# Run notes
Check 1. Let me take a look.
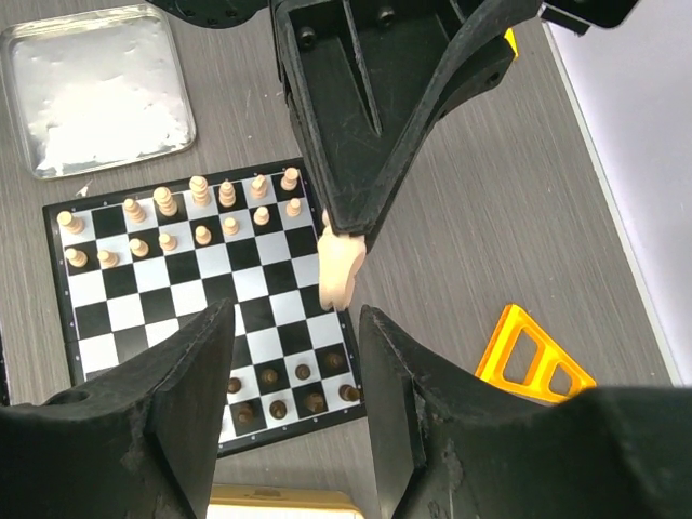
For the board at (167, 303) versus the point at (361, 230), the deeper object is the board at (167, 303).
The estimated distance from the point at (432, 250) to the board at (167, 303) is 297 mm.
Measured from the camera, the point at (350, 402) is 475 mm away.
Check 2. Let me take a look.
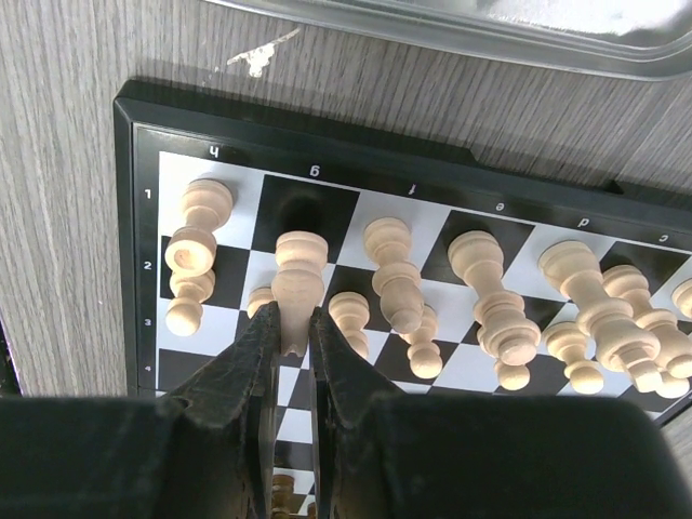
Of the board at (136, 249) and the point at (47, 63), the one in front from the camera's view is the point at (47, 63).
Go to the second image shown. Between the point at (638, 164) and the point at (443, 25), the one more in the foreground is the point at (443, 25).
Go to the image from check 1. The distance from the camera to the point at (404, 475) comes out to 85 mm.
